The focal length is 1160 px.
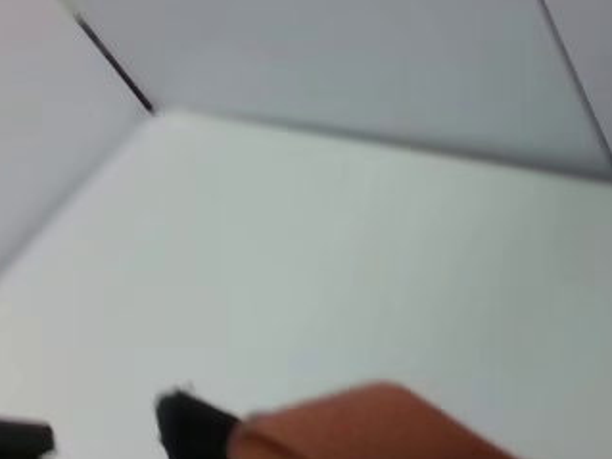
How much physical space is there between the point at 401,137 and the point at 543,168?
9.7 centimetres

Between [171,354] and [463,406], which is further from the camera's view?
[171,354]

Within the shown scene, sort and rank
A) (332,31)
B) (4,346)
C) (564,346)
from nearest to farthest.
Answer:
(564,346)
(332,31)
(4,346)

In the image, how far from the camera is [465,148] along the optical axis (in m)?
0.651

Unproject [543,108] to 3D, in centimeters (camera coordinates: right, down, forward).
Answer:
(11.9, -6.1, 57.4)

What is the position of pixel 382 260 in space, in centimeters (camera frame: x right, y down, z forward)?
(4.2, 1.7, 63.4)

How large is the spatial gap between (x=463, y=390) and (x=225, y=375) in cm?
15.0

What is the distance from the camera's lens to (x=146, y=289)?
727mm

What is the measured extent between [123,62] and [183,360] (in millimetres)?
253

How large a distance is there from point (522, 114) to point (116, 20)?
0.308 meters

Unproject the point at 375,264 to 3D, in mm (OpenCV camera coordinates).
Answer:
(38, 19, 634)

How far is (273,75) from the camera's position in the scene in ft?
2.338

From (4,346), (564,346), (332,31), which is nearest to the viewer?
(564,346)

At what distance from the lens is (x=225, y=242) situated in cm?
71.8

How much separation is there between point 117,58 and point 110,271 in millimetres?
158

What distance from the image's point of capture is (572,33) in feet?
1.672

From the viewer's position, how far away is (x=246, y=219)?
72.4cm

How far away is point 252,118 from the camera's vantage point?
77.8 centimetres

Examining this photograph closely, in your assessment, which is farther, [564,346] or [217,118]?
[217,118]

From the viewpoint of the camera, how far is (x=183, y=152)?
2.668 feet

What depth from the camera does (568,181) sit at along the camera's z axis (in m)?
0.602

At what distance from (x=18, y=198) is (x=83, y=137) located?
6.2cm

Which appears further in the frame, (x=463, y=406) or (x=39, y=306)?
(x=39, y=306)
